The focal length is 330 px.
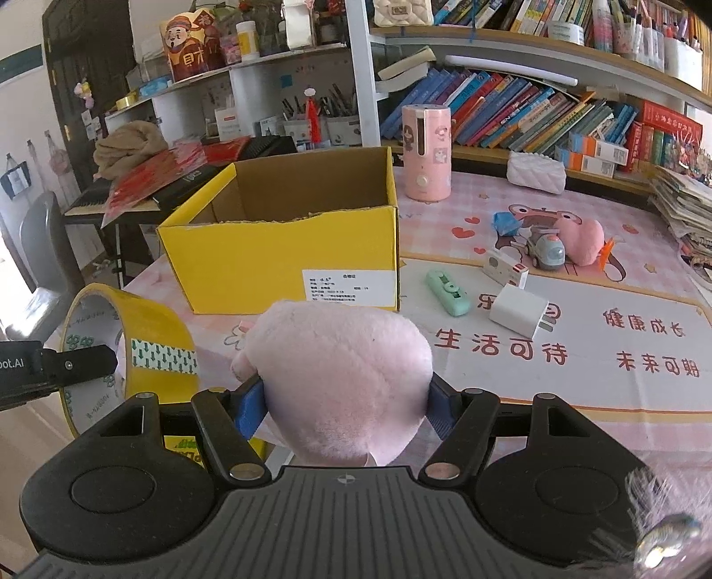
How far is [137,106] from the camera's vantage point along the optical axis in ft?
3.366

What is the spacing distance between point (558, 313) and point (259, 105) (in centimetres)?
98.4

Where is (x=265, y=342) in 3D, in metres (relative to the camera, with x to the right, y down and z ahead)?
(-0.029, 0.017, 0.120)

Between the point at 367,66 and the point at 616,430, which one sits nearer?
the point at 616,430

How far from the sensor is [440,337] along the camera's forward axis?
0.303 m

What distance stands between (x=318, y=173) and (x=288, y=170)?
0.149 feet

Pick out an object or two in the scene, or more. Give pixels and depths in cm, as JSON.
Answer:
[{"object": "squishy pink plush toy", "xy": [343, 379], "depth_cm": 11.1}, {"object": "open yellow cardboard box", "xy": [285, 249], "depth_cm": 29.9}]

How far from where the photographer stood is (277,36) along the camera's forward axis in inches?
27.70

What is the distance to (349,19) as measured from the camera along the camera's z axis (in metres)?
0.522

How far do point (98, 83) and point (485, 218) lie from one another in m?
2.060

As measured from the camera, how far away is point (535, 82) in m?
0.533

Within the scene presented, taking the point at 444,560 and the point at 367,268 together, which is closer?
the point at 444,560

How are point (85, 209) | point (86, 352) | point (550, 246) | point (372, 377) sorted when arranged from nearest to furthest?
point (372, 377), point (86, 352), point (550, 246), point (85, 209)

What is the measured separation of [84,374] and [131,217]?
75.0cm

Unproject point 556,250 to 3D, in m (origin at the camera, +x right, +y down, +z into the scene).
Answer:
(0.258, -0.056, 0.345)

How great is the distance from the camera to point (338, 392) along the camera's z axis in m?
0.110

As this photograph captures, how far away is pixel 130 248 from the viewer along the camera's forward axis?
161.6 cm

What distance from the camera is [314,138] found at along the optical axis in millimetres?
739
